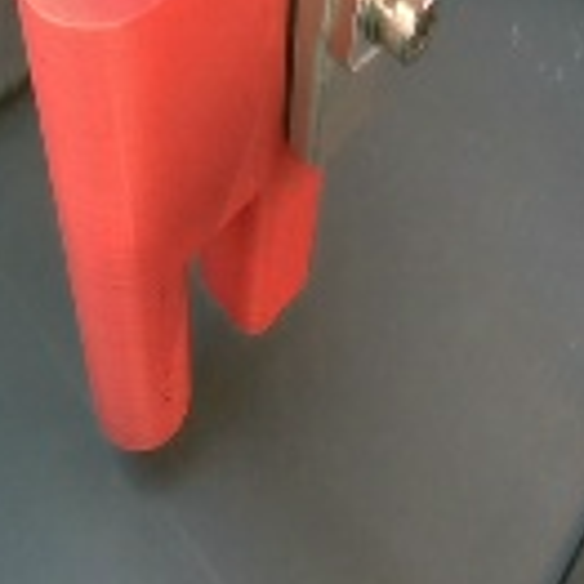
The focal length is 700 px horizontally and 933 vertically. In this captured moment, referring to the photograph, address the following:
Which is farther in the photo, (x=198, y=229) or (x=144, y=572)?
(x=144, y=572)

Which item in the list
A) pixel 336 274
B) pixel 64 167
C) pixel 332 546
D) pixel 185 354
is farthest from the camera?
pixel 336 274

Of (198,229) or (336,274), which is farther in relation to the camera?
(336,274)

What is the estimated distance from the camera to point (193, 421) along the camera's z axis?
20.3cm

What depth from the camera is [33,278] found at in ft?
0.715

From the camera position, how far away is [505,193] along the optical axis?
24.7cm

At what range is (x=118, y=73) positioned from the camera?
0.340 ft

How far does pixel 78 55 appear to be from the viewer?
0.101m

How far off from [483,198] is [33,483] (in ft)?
0.529

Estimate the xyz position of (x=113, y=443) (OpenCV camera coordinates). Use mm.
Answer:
(-51, 32, 198)

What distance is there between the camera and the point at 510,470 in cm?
20.5

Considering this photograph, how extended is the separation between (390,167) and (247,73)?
0.129 metres

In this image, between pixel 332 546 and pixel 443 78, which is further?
pixel 443 78

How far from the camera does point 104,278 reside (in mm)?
135

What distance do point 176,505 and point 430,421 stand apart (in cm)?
7.5

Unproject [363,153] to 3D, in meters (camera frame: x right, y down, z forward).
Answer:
(0.025, -0.037, 0.250)

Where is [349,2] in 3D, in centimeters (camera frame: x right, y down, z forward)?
(1.0, -3.7, 11.7)

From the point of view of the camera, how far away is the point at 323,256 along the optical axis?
0.230 metres

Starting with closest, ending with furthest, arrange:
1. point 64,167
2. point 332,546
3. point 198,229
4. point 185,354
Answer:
point 64,167, point 198,229, point 185,354, point 332,546

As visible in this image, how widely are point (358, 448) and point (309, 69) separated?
0.327 ft

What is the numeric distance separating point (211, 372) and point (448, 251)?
0.277 ft

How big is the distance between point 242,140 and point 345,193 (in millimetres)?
107

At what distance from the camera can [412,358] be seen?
0.217m
